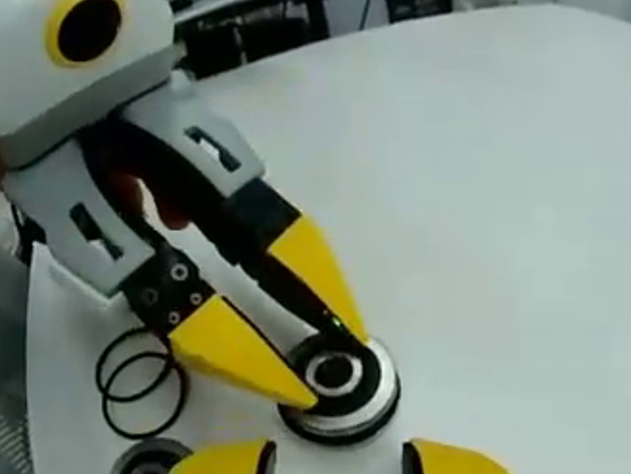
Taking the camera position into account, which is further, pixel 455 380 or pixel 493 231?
pixel 493 231

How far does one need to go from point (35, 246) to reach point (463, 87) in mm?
414

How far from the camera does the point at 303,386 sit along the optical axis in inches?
4.67

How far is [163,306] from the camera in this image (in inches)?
4.54

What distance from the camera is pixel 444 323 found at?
16.2 cm

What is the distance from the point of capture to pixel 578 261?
6.71 inches

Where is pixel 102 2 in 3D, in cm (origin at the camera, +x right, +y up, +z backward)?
(-6.6, 7.1, -9.6)

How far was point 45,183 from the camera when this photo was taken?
4.49 inches

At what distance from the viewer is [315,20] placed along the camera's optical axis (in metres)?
0.72

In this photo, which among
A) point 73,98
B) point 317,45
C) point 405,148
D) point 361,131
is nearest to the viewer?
point 73,98

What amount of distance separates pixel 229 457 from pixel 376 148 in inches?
9.33

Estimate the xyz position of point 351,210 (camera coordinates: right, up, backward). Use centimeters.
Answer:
(2.1, 1.6, -23.4)

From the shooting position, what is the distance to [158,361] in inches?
6.80

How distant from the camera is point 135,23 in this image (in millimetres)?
109

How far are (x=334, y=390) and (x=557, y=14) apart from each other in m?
0.90

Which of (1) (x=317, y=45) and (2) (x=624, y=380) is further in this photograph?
(1) (x=317, y=45)

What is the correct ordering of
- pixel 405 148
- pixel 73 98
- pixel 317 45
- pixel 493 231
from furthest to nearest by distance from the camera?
pixel 317 45 > pixel 405 148 > pixel 493 231 > pixel 73 98

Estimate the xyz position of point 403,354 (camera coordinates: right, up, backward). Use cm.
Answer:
(3.5, -4.7, -15.5)

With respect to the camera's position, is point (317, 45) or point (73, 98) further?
point (317, 45)

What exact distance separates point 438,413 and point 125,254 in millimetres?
120

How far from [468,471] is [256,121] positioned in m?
0.34

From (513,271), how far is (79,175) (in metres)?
0.19

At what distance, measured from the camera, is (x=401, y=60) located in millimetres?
450
